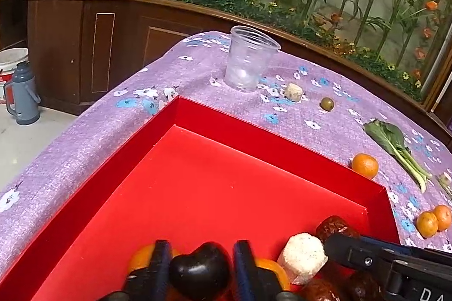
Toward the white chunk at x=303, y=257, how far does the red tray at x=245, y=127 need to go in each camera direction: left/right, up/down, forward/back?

2.4cm right / 9.8cm down / 8.8cm back

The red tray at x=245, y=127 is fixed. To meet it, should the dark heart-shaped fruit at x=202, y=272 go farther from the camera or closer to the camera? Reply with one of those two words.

Farther

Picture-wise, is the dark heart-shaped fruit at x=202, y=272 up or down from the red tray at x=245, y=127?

Down

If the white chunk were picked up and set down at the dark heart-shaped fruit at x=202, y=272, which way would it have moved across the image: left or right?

Left

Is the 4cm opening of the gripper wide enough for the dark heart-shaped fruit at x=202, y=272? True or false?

True

